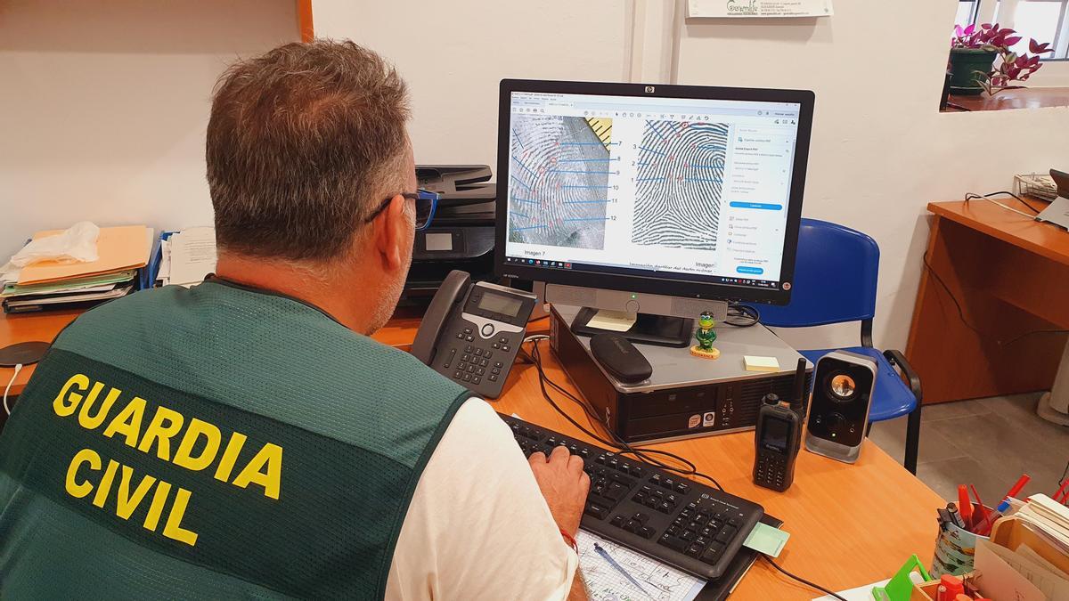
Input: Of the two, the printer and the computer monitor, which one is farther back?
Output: printer
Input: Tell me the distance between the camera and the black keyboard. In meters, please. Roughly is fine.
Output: 1.4
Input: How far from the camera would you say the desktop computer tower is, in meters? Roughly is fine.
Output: 1.6
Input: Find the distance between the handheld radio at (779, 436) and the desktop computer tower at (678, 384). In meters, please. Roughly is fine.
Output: 0.2
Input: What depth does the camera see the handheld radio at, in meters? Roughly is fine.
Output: 1.5
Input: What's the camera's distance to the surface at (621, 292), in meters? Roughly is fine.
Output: 1.8
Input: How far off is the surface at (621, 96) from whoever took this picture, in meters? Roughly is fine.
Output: 1.7
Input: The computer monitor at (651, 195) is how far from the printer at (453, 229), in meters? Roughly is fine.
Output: 0.4
